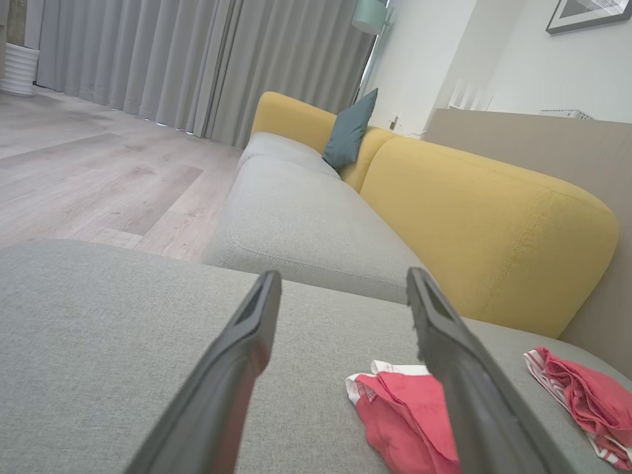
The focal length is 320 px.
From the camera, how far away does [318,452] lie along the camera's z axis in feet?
0.792

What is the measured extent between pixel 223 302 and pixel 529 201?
0.679 meters

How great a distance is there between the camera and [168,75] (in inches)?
131.74

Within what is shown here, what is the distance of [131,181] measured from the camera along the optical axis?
1.731 meters

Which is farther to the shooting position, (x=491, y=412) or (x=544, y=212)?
(x=544, y=212)

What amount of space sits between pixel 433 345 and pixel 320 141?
2906 mm

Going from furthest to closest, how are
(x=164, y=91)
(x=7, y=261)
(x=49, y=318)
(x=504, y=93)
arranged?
(x=164, y=91), (x=504, y=93), (x=7, y=261), (x=49, y=318)

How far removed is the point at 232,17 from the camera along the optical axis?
3262 mm

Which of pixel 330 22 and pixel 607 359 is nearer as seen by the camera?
pixel 607 359

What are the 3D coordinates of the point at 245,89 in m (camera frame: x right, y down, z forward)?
(-0.737, -1.564, 3.522)

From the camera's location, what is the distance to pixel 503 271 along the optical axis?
0.698 m

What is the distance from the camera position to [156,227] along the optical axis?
1328mm

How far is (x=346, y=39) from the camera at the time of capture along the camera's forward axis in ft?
11.386

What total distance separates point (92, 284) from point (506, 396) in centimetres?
41.0

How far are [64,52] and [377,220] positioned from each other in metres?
3.734

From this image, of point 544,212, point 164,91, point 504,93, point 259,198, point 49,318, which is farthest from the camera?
point 164,91

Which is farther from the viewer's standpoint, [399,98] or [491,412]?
[399,98]

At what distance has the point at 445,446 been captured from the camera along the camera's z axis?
221mm

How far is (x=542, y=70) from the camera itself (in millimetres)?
1469

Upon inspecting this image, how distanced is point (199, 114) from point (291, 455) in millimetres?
3755

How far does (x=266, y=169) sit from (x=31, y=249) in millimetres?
914

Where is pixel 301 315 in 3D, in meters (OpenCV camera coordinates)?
(-0.018, 0.100, 0.409)

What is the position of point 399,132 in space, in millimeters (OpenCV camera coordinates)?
(584, -732, 2247)
